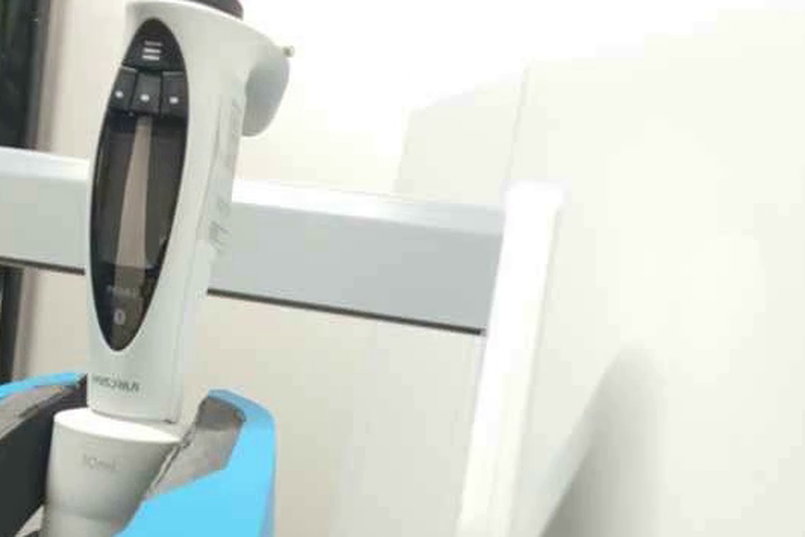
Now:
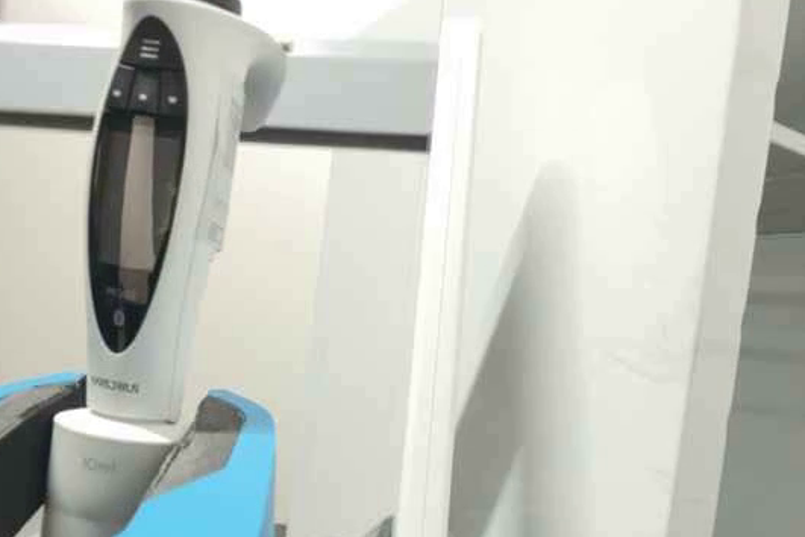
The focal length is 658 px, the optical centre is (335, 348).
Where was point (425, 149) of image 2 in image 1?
[479, 331]
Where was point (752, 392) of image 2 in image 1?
out of view
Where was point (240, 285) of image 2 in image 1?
[289, 318]
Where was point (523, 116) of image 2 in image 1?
[604, 274]
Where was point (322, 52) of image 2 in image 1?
[365, 213]
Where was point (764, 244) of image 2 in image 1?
out of view
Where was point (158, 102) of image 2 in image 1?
moved
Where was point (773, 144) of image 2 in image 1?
out of view
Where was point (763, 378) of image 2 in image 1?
out of view
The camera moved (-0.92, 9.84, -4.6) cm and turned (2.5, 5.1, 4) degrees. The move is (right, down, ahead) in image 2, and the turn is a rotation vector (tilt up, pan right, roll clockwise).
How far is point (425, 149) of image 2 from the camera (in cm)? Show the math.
Same point in image 1: (479, 331)
Lens distortion: small
With the camera's turn undone = (479, 331) rotated by (-2.5, -5.1, -4) degrees = (418, 352)
Disparity in y = 352 - 149 = 203 px
Pixels from centre = 352 - 348 = 4 px
Depth = (focal length * move down - pixels from centre * move ahead) / disparity = (658 * 9.84 - 4 * (-4.6)) / 203 = (6474.72 - (-18.4)) / 203 = 6493.12 / 203 = 32.0 cm
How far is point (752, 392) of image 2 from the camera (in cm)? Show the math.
Same point in image 1: out of view, so can't triangulate
Depth by eye ≈ 52.8 cm
